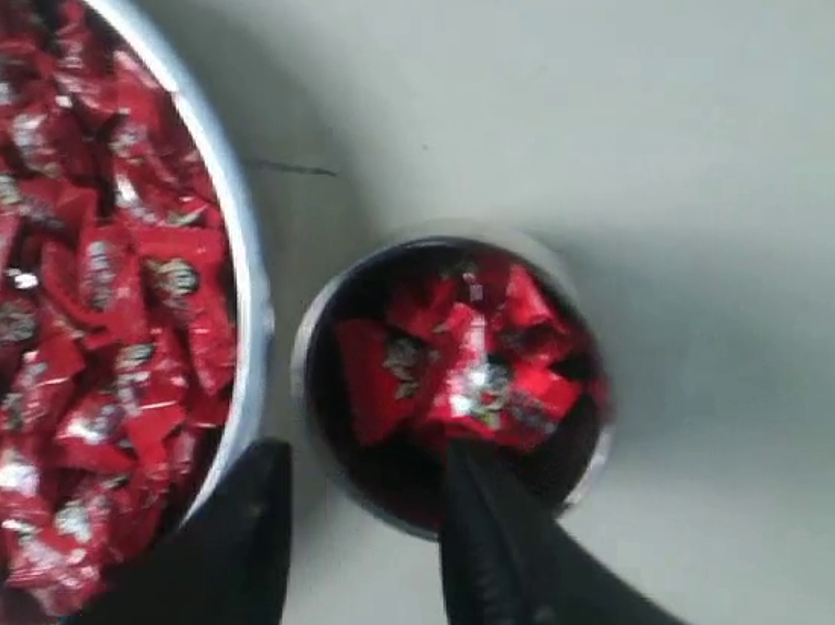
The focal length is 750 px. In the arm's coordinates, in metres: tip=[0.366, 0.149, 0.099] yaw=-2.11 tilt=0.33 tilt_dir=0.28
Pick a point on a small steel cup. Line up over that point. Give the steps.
Small steel cup: at (322, 317)
Going straight down, the gripper lands at: (420, 401)
Offset right in the picture: about -0.019 m
Offset up in the picture: about 0.020 m
Picture right, in the arm's axes = (cos(yaw), sin(yaw)) = (cos(-2.11), sin(-2.11)) = (-0.513, -0.858)
Picture up, in the arm's axes = (-sin(yaw), cos(yaw)) = (0.858, -0.513)
Move = offset right * picture right + offset up * picture up = -0.019 * (-0.513, -0.858) + 0.020 * (0.858, -0.513) = (0.027, 0.006) m
Target = tip + move = (0.366, 0.149) + (0.027, 0.006) = (0.393, 0.155) m
Length of the move = sqrt(0.027^2 + 0.006^2) = 0.028 m
Already lined up (within 0.02 m)? 0.028 >= 0.02, so no
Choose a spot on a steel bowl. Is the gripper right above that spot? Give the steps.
Steel bowl: at (242, 285)
Going straight down, the gripper lands at: (420, 401)
Offset right in the picture: about -0.053 m
Offset up in the picture: about 0.021 m
Picture right, in the arm's axes = (cos(yaw), sin(yaw)) = (cos(-2.11), sin(-2.11)) = (-0.513, -0.858)
Picture up, in the arm's axes = (-sin(yaw), cos(yaw)) = (0.858, -0.513)
Move = offset right * picture right + offset up * picture up = -0.053 * (-0.513, -0.858) + 0.021 * (0.858, -0.513) = (0.045, 0.035) m
Target = tip + move = (0.366, 0.149) + (0.045, 0.035) = (0.411, 0.184) m
Length of the move = sqrt(0.045^2 + 0.035^2) = 0.057 m
Lined up (within 0.02 m)? 0.057 >= 0.02, so no
